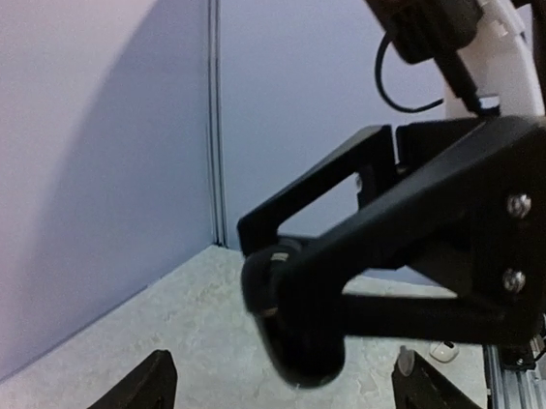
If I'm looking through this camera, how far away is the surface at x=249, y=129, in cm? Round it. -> ~86 cm
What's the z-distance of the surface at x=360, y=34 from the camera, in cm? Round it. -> ~66 cm
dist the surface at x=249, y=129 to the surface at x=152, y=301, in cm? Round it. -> ~49 cm
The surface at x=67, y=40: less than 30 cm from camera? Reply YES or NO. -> NO
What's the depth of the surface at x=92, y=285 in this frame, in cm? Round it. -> ~59 cm
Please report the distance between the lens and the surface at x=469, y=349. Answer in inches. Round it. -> ~19 in
